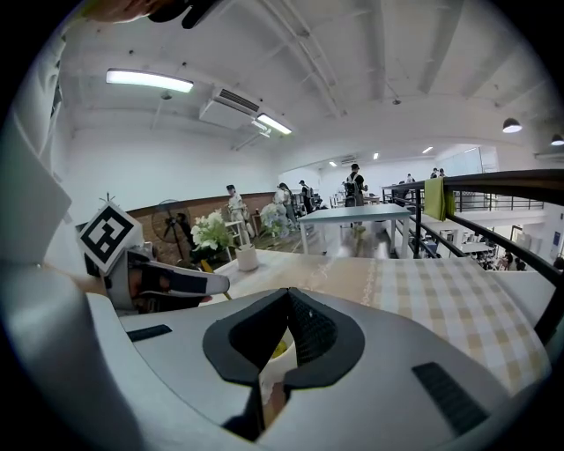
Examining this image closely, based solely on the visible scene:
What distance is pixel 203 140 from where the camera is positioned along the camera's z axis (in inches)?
104.02

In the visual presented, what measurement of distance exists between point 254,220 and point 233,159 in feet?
6.214

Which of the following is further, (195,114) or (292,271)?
(195,114)

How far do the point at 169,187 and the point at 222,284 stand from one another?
3.202 metres

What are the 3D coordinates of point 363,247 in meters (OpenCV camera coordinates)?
(1.299, 0.397, 2.033)

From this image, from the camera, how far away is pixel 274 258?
58.3 cm

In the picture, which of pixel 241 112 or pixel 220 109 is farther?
pixel 241 112

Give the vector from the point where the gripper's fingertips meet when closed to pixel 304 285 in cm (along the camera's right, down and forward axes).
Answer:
(6.0, 12.4, 25.4)

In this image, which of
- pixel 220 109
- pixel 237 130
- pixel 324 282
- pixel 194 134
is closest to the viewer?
pixel 324 282

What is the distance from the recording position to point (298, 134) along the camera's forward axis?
3.975m

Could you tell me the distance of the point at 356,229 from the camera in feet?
9.691

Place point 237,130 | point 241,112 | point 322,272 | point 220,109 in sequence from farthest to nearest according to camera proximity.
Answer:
1. point 237,130
2. point 241,112
3. point 220,109
4. point 322,272

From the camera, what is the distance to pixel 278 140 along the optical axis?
4152 mm

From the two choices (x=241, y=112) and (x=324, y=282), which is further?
(x=241, y=112)

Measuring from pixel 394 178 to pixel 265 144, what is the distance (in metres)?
4.732

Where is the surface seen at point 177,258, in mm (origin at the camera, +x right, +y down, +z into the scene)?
(-2237, 706, 2253)

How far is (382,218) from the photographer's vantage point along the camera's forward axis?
109.3 centimetres

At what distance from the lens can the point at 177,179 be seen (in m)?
2.301

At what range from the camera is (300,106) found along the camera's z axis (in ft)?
9.009

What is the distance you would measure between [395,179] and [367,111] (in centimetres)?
249.1

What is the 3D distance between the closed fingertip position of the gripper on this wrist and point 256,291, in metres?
0.312

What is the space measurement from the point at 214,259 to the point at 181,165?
7.216 ft

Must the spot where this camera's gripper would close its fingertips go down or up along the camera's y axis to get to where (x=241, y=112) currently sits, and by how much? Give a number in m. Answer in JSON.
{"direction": "up", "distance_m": 2.099}

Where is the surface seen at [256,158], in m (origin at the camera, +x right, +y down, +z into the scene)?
(-1.000, -2.180, 4.108)

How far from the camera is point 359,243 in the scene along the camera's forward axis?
2.261m

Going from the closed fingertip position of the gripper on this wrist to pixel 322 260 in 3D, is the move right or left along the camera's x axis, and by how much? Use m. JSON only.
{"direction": "right", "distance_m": 0.145}

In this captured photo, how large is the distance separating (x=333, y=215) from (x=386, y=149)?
3.319m
